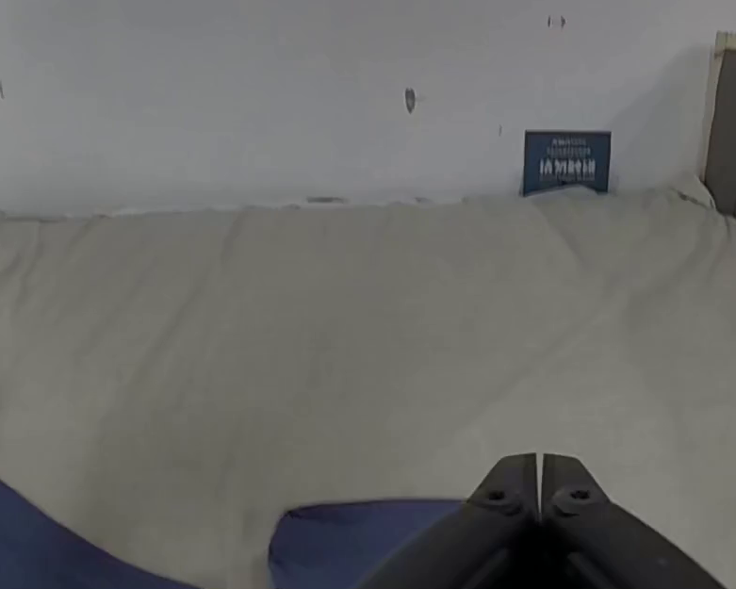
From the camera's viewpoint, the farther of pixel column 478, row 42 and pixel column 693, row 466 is pixel column 478, row 42.
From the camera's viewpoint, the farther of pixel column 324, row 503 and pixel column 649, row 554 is pixel column 324, row 503.
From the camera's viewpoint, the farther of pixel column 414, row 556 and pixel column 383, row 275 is pixel column 383, row 275.
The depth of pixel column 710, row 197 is 81.0 cm.
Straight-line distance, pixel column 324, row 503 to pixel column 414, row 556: 31.6 cm.
